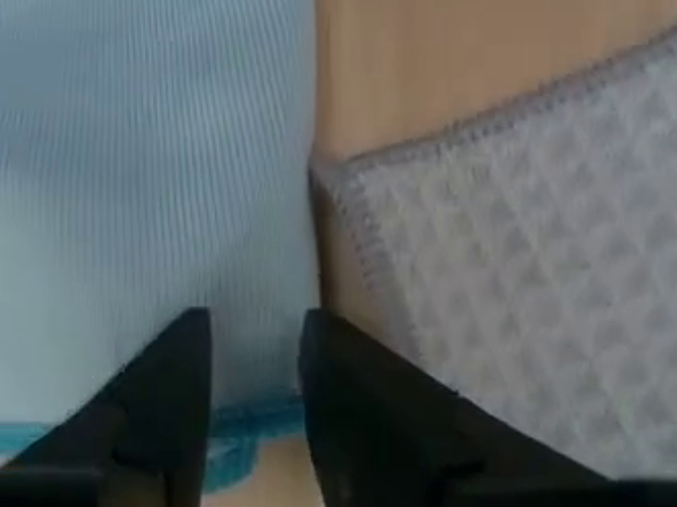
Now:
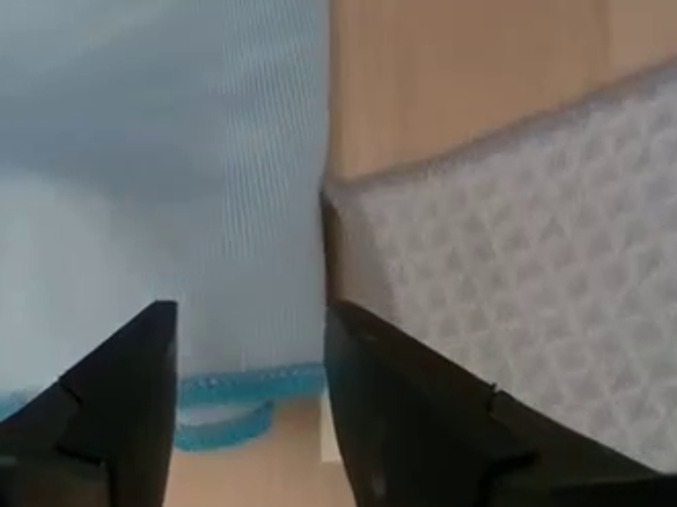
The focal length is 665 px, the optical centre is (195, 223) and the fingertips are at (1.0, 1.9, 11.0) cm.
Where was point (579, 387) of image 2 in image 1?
[640, 408]
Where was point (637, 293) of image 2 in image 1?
out of view
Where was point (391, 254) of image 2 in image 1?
[400, 248]
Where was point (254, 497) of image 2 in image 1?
out of view
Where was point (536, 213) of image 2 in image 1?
[578, 193]
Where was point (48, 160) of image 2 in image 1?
out of view
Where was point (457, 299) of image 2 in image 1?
[482, 301]
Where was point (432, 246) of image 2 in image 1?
[450, 237]
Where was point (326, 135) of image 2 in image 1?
[312, 106]
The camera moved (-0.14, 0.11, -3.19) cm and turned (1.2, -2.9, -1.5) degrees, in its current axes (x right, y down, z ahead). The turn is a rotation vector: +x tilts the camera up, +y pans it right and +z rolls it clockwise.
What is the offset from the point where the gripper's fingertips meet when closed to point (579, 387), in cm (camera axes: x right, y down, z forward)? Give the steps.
Same point in image 1: (640, 408)
Lens distortion: small
Without the rotation = (640, 408) rotated by (-1.2, 2.9, 1.5) degrees = (688, 443)
Parallax in x = 688 - 579 = 109 px
Pixels from centre = 688 - 195 = 493 px
Depth = (focal length × move right - pixels from centre × move ahead) / parallax = (665 × (-0.14) - 493 × (-3.19)) / 109 = (-93.1 - (-1572.67)) / 109 = 1479.57 / 109 = 13.6 cm
Right of the camera = (x - centre x) × depth / focal length = (579 - 195) × 13.6 / 665 = 7.9 cm
Down from the camera = (y - centre y) × depth / focal length = (387 - 223) × 13.6 / 665 = 3.4 cm
Offset = (right, down, depth) - fingertips = (7.9, 3.4, 13.6) - (1.0, 1.9, 11.0) = (6.9, 1.5, 2.6) cm
Between the fingers? no
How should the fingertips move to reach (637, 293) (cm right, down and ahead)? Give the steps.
Same point in image 1: out of view, so can't triangulate
Depth by eye ≈ 13.4 cm
Right of the camera = (x - centre x) × depth / focal length = (637 - 195) × 13.4 / 665 = 8.9 cm
Down from the camera = (y - centre y) × depth / focal length = (293 - 223) × 13.4 / 665 = 1.4 cm
Offset = (right, down, depth) - fingertips = (8.9, 1.4, 13.4) - (1.0, 1.9, 11.0) = (7.9, -0.5, 2.4) cm
Between the fingers? no
